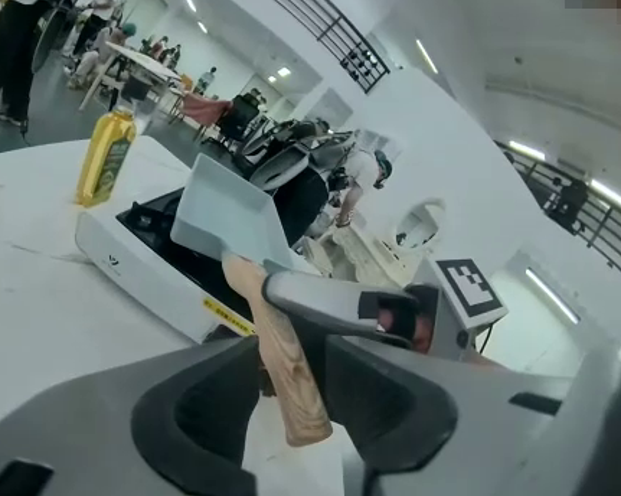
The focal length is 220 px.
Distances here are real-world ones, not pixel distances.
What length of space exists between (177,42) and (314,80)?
290.0cm

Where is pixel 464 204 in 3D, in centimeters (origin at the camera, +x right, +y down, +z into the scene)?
(150.8, -40.6, 189.2)

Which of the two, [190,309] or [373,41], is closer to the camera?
[190,309]

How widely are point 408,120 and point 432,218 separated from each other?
1545mm

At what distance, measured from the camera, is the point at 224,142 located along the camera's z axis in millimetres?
3267

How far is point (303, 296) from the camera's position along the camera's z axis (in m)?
0.145

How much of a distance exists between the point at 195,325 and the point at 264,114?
3.991 meters

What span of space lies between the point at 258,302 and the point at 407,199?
253.8 centimetres

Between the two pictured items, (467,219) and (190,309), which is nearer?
(190,309)

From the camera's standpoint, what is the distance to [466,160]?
1981 millimetres

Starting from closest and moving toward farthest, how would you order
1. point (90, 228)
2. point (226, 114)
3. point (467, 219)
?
point (90, 228) → point (467, 219) → point (226, 114)

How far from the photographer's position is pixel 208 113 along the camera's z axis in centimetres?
267.3

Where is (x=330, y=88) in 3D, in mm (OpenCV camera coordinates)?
(435, -2977, 3513)

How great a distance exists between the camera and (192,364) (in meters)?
0.062

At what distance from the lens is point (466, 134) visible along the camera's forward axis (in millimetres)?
2050

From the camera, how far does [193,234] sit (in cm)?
20.6

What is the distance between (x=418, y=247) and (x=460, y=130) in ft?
4.989

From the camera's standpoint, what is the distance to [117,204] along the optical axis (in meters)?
0.197

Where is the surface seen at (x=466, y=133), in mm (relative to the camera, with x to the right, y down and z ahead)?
(1814, -1273, 2055)

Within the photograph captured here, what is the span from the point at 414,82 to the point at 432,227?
256.8 centimetres

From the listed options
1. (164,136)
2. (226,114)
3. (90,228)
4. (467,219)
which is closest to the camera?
(90,228)

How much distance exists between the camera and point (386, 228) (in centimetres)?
240.7

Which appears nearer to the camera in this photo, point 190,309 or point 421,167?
point 190,309
